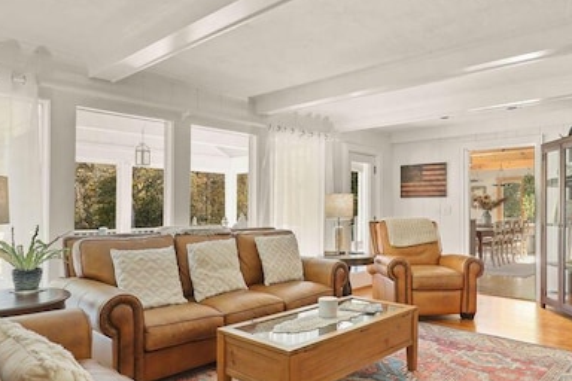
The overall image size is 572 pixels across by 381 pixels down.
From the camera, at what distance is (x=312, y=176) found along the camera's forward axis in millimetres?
5462

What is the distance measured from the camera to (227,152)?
19.1ft

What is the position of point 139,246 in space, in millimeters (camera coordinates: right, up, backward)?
(-1047, -407, -3375)

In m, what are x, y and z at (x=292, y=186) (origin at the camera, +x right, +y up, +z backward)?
(0.09, 0.04, -5.28)

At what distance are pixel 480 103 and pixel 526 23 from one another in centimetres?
164

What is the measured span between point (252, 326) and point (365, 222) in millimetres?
4148

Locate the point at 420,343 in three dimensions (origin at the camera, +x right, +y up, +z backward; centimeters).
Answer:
(110, -124, -359)

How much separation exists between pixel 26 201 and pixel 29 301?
1027 mm

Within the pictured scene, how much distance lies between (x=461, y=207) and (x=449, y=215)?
199 millimetres

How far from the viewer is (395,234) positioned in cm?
494

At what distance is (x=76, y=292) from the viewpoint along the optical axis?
2.92 meters

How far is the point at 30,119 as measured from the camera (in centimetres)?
341

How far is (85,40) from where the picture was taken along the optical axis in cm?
334

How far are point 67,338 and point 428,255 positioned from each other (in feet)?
12.3

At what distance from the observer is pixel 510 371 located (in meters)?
2.93

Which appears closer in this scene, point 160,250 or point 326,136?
point 160,250

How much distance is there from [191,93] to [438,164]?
358 centimetres

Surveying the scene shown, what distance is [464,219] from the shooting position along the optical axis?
19.5 feet

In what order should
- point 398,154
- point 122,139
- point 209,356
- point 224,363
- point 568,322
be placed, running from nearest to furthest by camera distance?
point 224,363
point 209,356
point 568,322
point 122,139
point 398,154

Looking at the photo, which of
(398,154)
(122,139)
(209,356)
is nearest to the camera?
(209,356)

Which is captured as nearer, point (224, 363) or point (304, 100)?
point (224, 363)

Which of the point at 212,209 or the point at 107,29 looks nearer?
the point at 107,29

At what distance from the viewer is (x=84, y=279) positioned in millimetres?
3169
